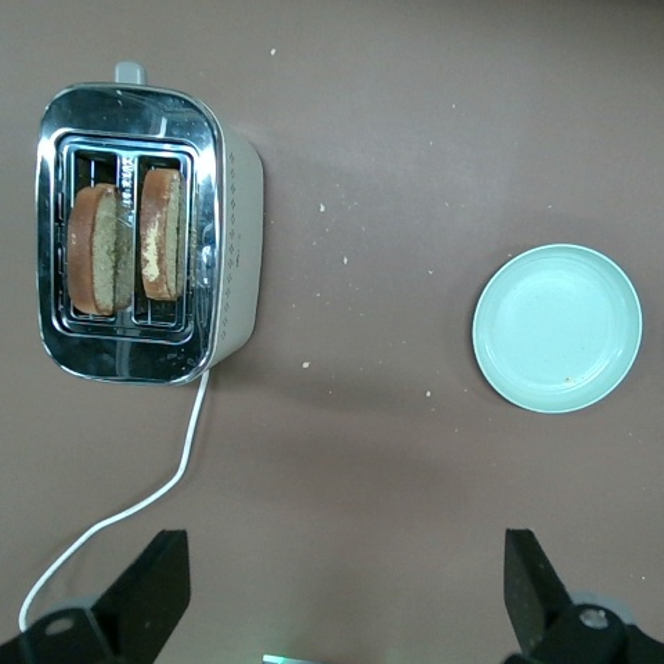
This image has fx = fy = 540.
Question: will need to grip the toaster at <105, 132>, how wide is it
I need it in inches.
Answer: 8.1 inches.

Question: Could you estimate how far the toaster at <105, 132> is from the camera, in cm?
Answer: 42.6 centimetres.

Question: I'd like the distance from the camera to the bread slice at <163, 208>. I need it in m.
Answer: 0.398 metres.

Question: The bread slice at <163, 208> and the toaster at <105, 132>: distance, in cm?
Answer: 9.4 centimetres.

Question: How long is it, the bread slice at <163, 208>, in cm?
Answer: 10.0 centimetres.

